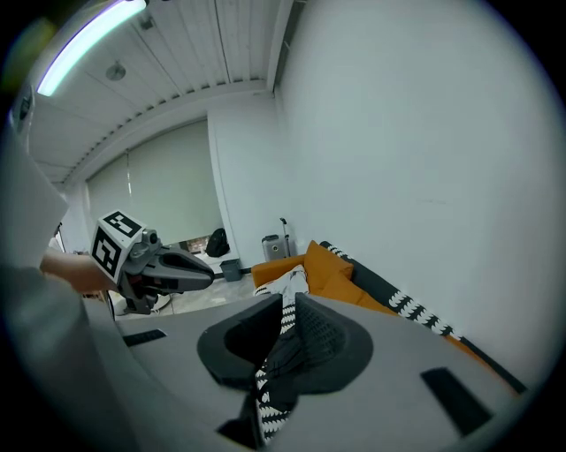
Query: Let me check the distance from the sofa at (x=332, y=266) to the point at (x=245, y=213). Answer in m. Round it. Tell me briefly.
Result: Estimated: 1.6 metres.
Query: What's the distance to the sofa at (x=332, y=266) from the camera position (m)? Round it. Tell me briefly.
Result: About 0.7 metres.
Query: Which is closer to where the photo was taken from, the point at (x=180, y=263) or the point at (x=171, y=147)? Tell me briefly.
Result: the point at (x=180, y=263)
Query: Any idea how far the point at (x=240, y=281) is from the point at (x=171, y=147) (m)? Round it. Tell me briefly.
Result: Somewhere around 2.6 metres.
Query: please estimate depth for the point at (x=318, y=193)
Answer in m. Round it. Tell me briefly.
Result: Approximately 1.2 metres.
